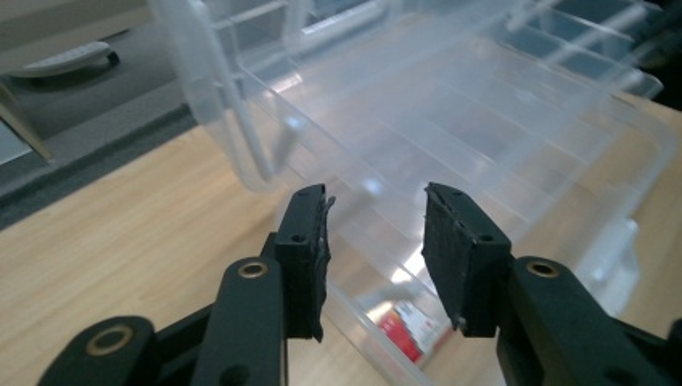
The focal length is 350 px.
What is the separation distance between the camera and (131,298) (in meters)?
0.32

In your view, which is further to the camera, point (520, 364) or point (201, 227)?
point (201, 227)

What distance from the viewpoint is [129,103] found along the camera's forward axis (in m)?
1.41

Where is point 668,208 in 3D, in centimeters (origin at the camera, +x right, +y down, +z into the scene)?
(35.1, 1.7, 36.9)

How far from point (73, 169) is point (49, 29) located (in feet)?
1.44

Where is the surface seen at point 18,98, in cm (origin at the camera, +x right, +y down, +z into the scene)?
(-133.0, -38.7, 143.4)

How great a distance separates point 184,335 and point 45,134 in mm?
1655

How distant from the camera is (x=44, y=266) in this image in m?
0.34

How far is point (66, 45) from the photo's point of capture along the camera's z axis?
3.646 ft

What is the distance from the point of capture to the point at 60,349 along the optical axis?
29.7cm

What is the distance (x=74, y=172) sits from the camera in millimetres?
1175

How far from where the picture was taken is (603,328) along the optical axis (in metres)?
0.05

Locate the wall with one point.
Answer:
[386,344]

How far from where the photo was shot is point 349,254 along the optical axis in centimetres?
34.4

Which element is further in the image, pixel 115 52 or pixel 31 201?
pixel 115 52

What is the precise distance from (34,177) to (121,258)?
1.15 m

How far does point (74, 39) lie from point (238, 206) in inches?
45.83

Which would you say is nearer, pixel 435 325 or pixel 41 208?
pixel 435 325
